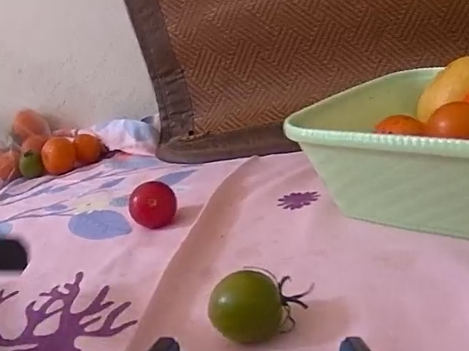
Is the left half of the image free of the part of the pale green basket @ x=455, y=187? yes
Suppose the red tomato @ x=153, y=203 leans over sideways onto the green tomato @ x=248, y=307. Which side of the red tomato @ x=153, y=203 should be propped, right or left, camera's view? right
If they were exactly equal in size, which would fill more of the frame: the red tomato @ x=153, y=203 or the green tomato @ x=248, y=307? the green tomato
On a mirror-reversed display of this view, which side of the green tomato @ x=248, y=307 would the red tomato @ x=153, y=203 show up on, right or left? right
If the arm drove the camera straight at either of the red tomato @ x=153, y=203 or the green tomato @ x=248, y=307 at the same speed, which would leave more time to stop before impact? the red tomato
